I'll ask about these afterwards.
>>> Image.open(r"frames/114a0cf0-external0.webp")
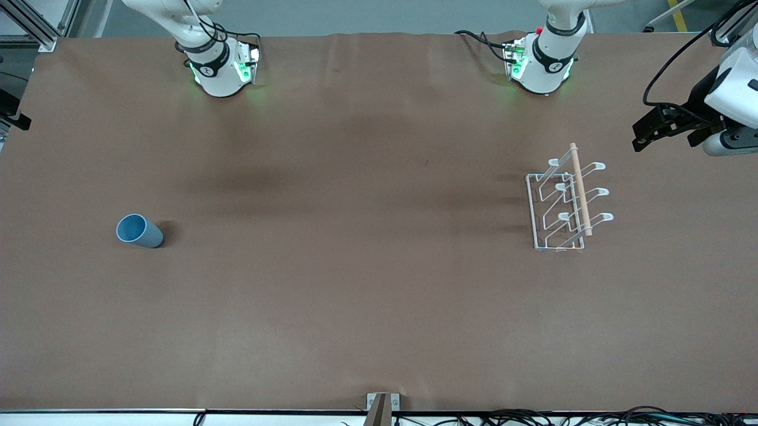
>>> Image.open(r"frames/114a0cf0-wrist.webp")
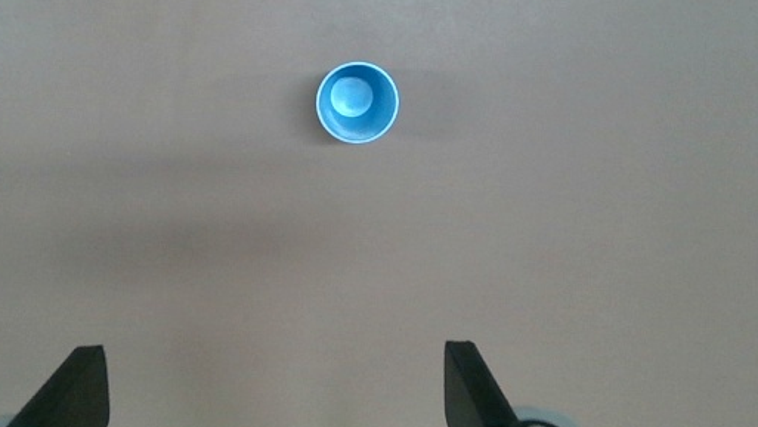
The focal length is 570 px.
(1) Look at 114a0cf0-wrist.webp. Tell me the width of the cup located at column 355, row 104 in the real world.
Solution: 3.5 in.
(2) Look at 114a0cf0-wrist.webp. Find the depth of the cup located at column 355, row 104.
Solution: 25.7 in.
